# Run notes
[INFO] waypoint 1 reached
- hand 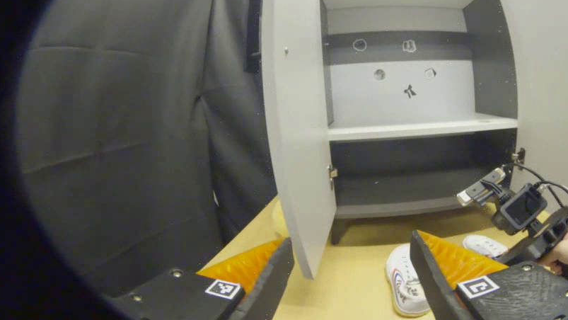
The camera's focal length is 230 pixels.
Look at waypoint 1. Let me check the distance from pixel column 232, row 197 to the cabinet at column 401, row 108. I'd say 904 millimetres.
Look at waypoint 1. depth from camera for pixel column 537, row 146 Roughly 239 millimetres from the viewpoint.
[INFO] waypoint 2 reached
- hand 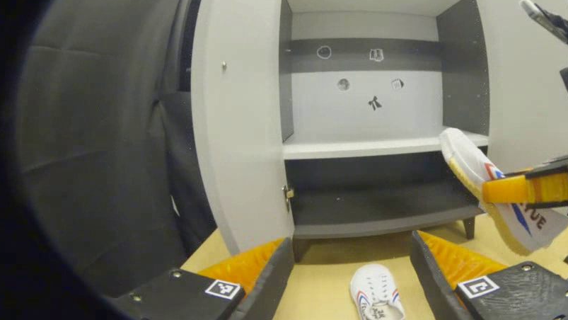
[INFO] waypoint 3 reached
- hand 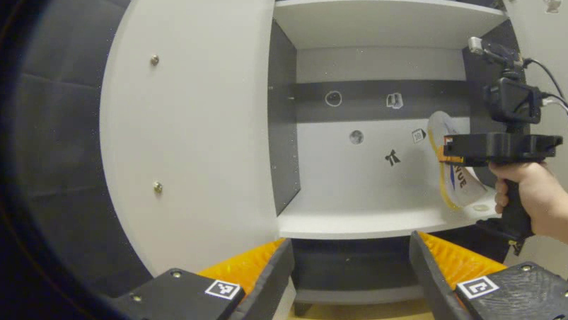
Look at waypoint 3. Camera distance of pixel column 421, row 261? Somewhere near 105 millimetres.
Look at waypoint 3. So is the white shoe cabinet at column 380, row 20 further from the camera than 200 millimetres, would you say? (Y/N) Y
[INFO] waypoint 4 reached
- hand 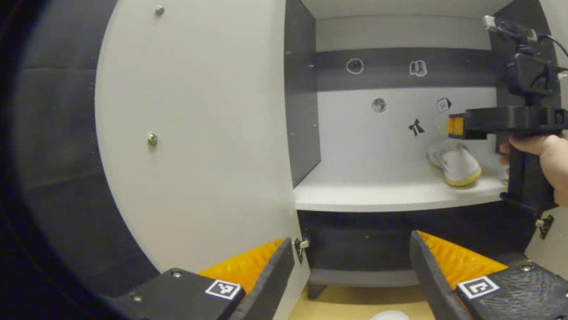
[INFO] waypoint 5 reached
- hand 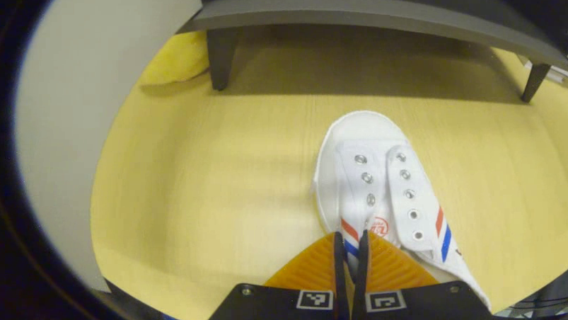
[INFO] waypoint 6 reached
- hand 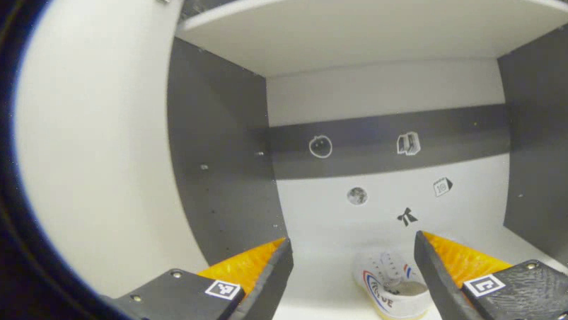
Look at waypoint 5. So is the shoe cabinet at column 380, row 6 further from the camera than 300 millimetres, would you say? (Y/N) N
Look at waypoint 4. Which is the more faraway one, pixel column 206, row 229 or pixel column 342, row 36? Pixel column 342, row 36 lies farther out.
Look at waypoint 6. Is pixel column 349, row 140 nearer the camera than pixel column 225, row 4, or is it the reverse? Closer: pixel column 225, row 4
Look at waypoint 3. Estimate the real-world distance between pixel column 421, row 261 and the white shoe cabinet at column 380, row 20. Straight line: 470 millimetres.
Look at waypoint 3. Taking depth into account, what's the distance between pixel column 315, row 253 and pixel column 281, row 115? approx 427 millimetres
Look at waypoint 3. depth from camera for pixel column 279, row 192 441 millimetres from the camera.
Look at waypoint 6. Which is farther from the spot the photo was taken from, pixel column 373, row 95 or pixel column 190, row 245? Pixel column 373, row 95 is the more distant one.
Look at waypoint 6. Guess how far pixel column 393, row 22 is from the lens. The camera is 215 millimetres from pixel column 393, row 22.
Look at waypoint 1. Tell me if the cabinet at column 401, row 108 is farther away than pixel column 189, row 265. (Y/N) N
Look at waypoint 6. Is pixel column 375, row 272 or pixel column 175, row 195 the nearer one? Looks like pixel column 175, row 195.
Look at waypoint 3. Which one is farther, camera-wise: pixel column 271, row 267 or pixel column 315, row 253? pixel column 315, row 253
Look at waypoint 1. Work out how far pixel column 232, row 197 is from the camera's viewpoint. About 1125 millimetres.
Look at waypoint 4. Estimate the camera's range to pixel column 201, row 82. Around 165 millimetres.
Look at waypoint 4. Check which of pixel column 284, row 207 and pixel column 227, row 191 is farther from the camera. I'd go with pixel column 284, row 207.
